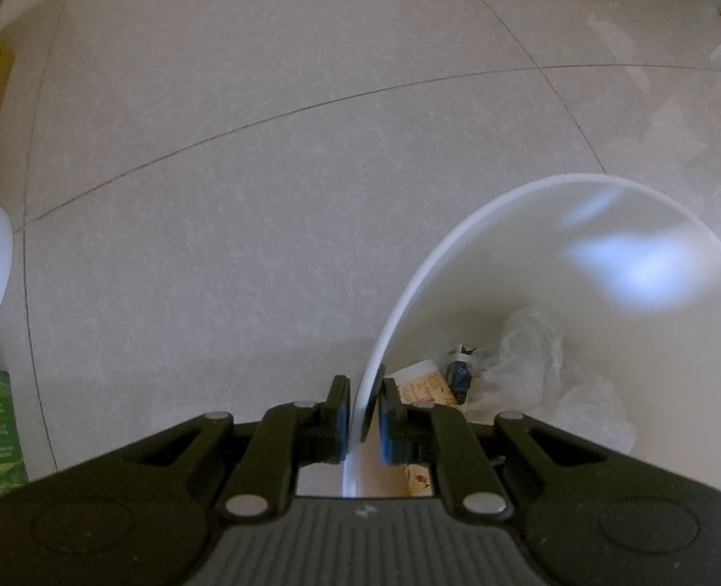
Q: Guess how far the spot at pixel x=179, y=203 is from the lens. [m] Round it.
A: Close to 0.44 m.
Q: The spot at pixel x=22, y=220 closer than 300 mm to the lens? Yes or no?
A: No.
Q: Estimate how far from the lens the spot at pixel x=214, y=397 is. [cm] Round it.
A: It's about 39 cm away.
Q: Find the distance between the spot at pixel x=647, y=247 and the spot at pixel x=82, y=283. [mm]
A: Straight line: 545 mm.
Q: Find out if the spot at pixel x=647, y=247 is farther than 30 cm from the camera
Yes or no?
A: No.
